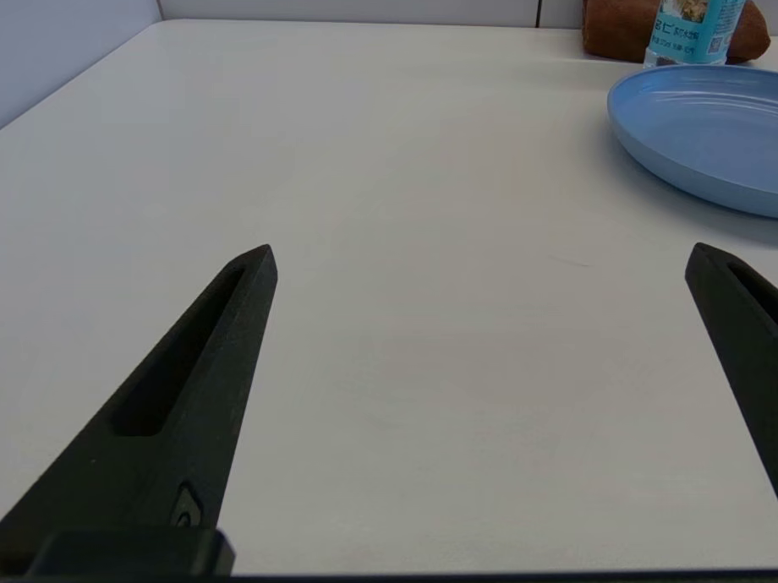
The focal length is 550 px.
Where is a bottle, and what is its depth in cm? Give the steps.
Location: (678, 39)
Edge pixels: (659, 10), (733, 30)
Apparent size = sqrt((733 - 659)^2 + (30 - 10)^2) = 77 px
Real size: about 6.1 cm
Depth = focal length * real size / apparent size = 550 * 6.1 / 77 = 43.6 cm
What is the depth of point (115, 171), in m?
0.342
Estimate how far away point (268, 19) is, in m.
0.589
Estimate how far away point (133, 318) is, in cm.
24.6
